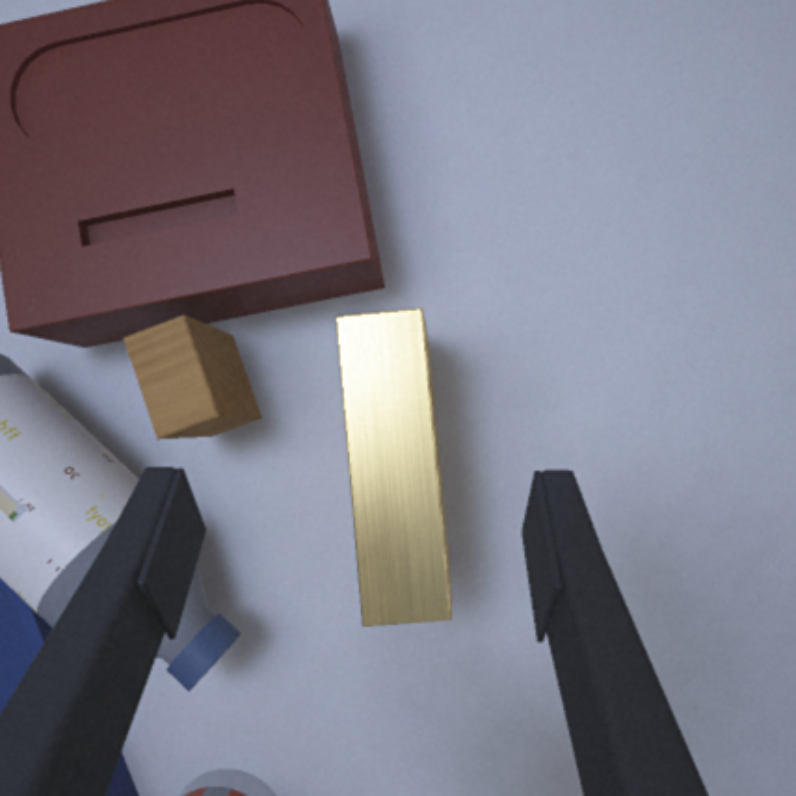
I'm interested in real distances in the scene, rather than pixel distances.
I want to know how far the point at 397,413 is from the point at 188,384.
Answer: Approximately 9 centimeters.
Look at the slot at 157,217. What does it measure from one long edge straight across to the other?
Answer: Approximately 1 centimeter.
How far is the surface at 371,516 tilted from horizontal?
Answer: Approximately 0 deg.
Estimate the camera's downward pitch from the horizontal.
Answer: Approximately 85 deg.
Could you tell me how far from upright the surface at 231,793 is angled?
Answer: Approximately 1 deg.
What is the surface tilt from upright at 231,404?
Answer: Approximately 0 deg.
